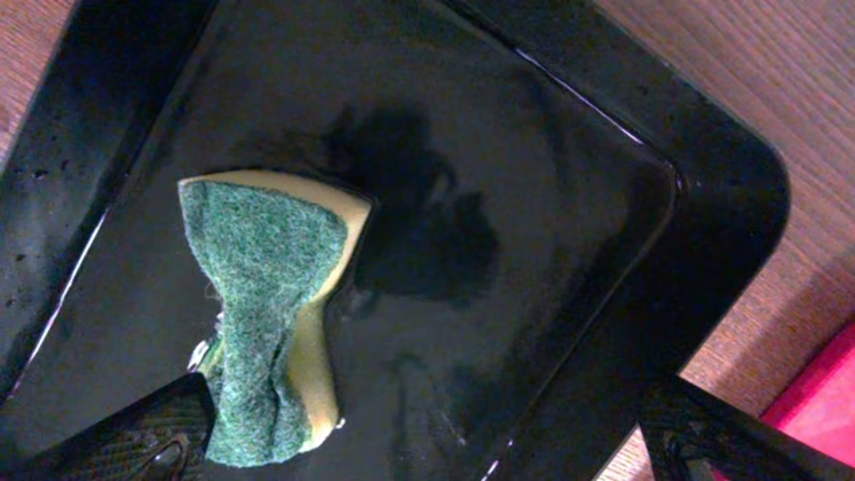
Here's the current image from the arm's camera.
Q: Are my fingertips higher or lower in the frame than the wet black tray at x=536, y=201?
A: lower
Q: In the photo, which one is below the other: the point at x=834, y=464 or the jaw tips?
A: the point at x=834, y=464
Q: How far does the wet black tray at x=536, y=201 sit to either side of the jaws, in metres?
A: 0.040 right
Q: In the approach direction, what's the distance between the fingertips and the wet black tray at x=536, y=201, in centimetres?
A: 7.9
